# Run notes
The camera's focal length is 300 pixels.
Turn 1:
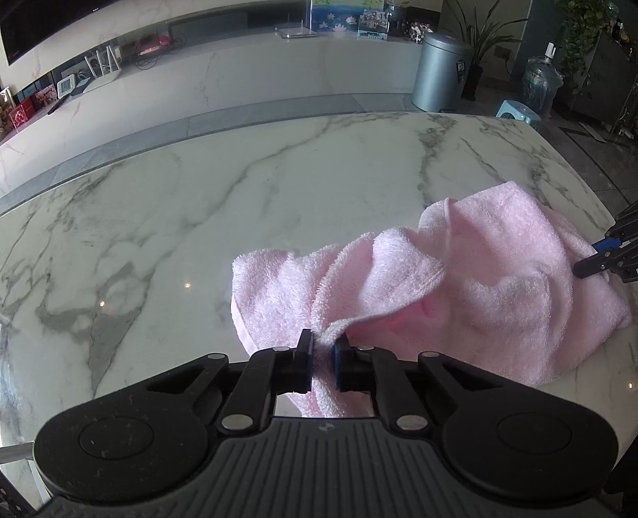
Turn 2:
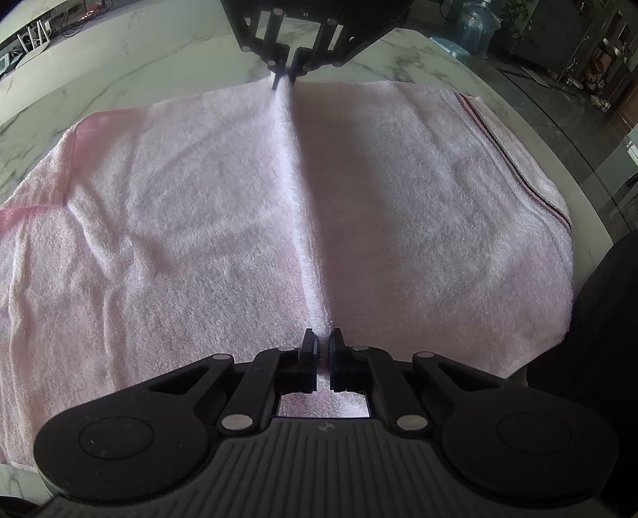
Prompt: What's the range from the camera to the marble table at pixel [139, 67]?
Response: 298 millimetres

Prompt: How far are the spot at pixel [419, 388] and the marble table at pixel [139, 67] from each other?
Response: 489 millimetres

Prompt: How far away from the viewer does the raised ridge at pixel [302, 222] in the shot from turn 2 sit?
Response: 198 millimetres

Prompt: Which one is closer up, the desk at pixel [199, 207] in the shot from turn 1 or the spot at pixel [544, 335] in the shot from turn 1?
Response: The spot at pixel [544, 335] in the shot from turn 1

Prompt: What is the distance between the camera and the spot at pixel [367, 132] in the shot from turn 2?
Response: 271 millimetres

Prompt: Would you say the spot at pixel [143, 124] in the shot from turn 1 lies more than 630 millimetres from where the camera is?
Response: Yes

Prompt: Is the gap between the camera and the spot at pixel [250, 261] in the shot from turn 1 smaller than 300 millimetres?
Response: Yes

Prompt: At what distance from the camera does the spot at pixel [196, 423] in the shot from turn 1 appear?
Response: 57 millimetres

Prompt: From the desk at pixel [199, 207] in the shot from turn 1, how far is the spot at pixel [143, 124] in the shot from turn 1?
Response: 1185 millimetres

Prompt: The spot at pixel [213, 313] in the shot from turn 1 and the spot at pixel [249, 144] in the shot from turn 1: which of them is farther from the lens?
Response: The spot at pixel [249, 144] in the shot from turn 1

